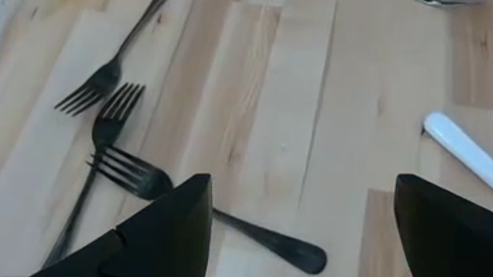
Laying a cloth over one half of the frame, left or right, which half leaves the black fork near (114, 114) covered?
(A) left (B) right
A
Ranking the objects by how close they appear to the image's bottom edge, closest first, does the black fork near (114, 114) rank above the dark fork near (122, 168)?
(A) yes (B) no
B
